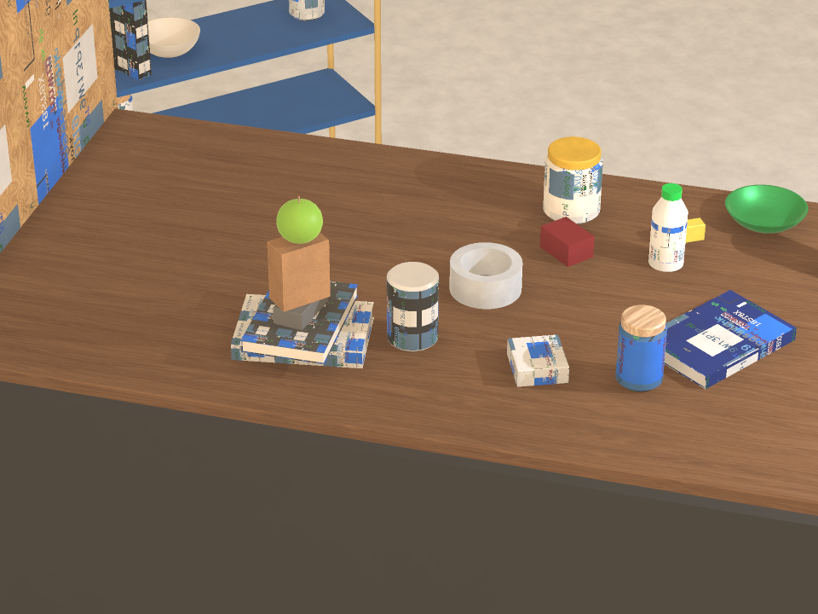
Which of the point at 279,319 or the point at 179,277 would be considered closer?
the point at 279,319

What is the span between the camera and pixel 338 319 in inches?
119.14

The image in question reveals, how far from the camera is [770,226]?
326.7 centimetres

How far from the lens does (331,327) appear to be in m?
3.01

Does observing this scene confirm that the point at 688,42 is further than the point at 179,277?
Yes

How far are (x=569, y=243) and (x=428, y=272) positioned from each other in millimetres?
297

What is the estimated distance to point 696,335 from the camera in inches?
119.68

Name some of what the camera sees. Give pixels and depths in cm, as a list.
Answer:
- jar (573, 179): 327.7 cm

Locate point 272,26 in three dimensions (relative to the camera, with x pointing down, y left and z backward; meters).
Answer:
(-0.594, 0.289, -4.509)

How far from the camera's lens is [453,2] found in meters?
5.53

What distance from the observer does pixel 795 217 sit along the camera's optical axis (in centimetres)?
332.6

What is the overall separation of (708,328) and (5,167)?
108.2cm

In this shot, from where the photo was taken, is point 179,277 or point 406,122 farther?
point 406,122

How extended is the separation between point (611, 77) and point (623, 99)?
0.376ft

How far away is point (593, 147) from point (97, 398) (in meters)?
0.95

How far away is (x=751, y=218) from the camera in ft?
10.95

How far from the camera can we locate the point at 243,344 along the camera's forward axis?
2.99m

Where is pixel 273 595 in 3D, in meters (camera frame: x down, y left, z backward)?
(0.384, 0.181, -2.837)
